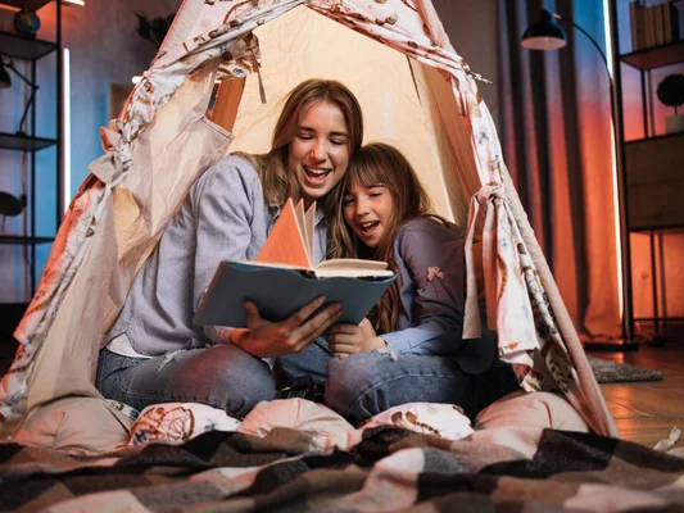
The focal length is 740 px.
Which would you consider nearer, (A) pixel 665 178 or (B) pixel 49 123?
(A) pixel 665 178

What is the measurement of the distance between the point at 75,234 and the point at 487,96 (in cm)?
341

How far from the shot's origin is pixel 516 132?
406 cm

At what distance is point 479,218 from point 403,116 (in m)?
0.74

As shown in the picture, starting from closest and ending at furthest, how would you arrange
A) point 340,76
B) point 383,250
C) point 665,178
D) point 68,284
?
point 68,284 → point 383,250 → point 340,76 → point 665,178

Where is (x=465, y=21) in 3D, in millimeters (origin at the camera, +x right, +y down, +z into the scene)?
(725, -1387, 4352)

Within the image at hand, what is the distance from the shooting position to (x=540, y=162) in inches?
156

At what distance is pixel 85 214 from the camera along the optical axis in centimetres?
124

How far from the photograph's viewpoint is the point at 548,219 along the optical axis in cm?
392

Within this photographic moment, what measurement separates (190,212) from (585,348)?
256 cm

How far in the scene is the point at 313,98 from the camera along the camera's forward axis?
5.39 feet

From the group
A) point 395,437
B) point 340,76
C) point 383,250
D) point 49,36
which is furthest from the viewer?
point 49,36

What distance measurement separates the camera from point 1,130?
4.17 meters

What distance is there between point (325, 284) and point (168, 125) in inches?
21.7

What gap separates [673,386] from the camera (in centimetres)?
210

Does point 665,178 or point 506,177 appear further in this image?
point 665,178

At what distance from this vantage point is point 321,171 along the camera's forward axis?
1609mm

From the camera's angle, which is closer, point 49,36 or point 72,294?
point 72,294

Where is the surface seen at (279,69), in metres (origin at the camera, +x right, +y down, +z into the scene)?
(-0.17, -0.51, 2.00)

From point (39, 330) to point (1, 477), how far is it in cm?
33

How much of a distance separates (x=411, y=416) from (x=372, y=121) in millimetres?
1026

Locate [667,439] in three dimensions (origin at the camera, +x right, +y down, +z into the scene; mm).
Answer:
(585, 329, 1332)

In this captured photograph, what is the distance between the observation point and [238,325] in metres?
1.24
